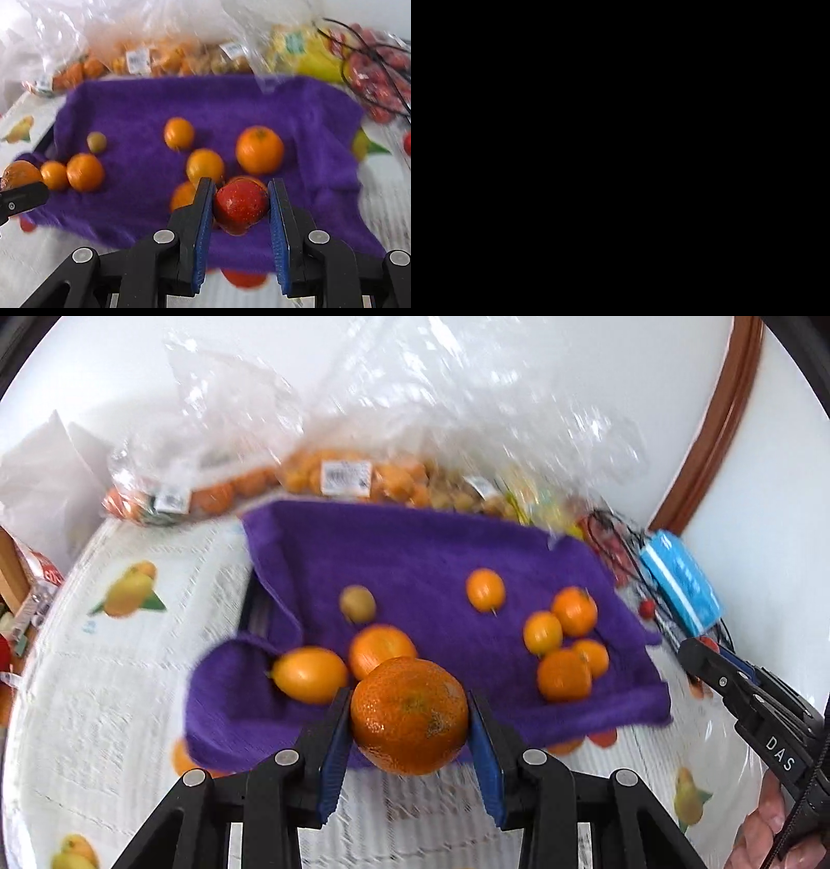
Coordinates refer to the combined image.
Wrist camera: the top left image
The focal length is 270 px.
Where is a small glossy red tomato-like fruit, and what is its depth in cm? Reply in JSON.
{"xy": [241, 203], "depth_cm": 10.5}
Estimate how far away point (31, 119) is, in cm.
36.1
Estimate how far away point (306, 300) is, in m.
0.159
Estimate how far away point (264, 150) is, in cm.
23.2
